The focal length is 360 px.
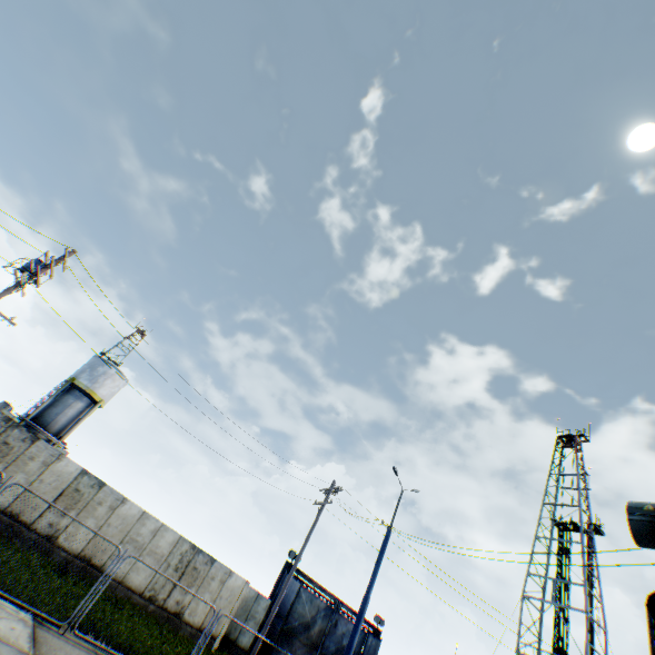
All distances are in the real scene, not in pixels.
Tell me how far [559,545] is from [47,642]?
152 ft

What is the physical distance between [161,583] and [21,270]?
16176 mm

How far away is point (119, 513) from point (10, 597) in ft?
30.6

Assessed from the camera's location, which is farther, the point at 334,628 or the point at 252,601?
the point at 334,628

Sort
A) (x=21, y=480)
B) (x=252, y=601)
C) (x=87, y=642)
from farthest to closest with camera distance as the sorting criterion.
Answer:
(x=252, y=601)
(x=21, y=480)
(x=87, y=642)

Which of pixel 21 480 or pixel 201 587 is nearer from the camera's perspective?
pixel 21 480

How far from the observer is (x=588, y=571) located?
3422 cm

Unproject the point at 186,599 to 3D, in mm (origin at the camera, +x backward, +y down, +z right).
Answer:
(-18181, 14220, -7343)

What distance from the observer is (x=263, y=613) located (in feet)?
76.4

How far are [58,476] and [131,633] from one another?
8.19 metres

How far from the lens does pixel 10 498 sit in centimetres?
1538

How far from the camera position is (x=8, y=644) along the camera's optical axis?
709 cm

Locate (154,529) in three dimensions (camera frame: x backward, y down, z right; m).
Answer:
(-18.22, 10.55, -9.00)

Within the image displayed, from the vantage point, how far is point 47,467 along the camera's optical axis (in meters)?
16.4

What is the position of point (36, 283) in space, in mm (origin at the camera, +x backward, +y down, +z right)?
(-14470, -1753, -11796)

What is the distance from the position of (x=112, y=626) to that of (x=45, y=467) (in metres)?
8.17

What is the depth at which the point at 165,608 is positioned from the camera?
17.5 m

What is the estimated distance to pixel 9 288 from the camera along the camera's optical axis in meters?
14.0

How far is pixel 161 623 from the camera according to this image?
16698 mm

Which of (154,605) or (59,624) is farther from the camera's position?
(154,605)

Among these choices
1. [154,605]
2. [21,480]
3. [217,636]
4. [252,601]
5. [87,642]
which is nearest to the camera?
[87,642]

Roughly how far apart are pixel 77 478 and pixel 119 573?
4985mm

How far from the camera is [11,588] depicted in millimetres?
9389
